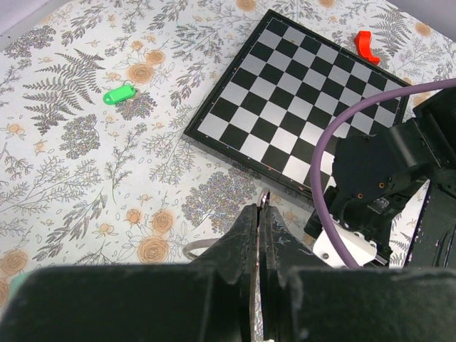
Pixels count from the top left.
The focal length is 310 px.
To get to the chessboard at (293, 80), what vertical direction in the photo does the floral cloth at (95, 189) need to move in?
up

In this wrist-camera shot, is the floral cloth at (95, 189) to the right or the left of the chessboard at (293, 80)?
left

